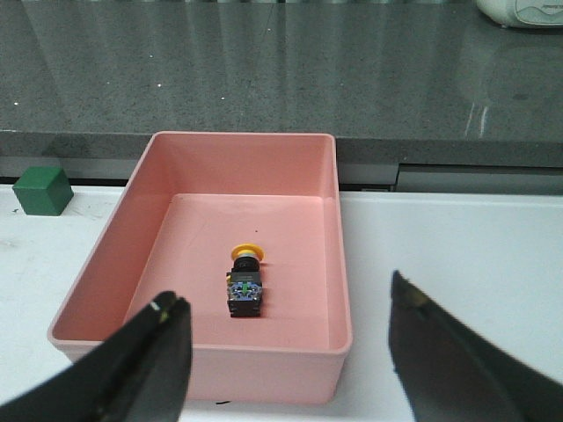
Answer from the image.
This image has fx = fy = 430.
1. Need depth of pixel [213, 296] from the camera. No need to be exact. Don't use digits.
forty-nine centimetres
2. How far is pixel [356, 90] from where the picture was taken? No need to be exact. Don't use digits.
sixty-nine centimetres
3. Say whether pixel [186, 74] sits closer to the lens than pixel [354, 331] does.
no
